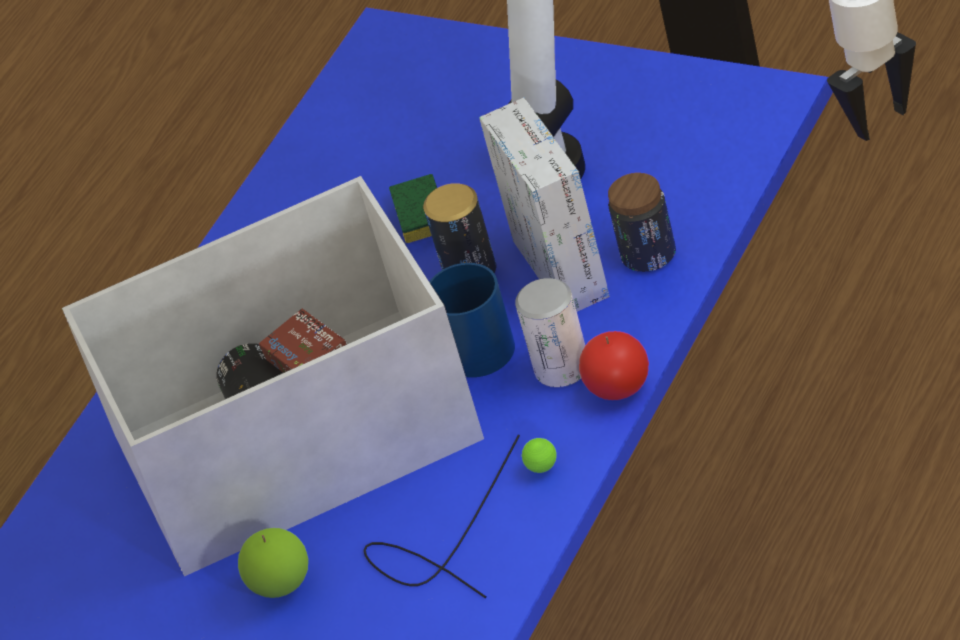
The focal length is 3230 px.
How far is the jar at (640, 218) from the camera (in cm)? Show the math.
Actual span ≈ 12.0 cm
Endpoints: (630, 174), (652, 270)
Apparent span = √((652 − 630)² + (270 − 174)²) = 98 px
Distance = focal length × actual span / apparent span = 3230 × 12.0 / 98 = 395.5 cm
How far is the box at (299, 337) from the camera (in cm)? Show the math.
Actual span ≈ 7.8 cm
Endpoints: (265, 355), (325, 325)
Apparent span = √((325 − 265)² + (355 − 325)²) = 67 px
Distance = focal length × actual span / apparent span = 3230 × 7.8 / 67 = 376.0 cm
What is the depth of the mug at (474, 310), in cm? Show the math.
Actual span ≈ 13.3 cm
Endpoints: (456, 264), (497, 370)
Apparent span = √((497 − 456)² + (370 − 264)²) = 114 px
Distance = focal length × actual span / apparent span = 3230 × 13.3 / 114 = 376.8 cm
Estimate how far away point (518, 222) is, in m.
3.885
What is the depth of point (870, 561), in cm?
468.9
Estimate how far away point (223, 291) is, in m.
3.796
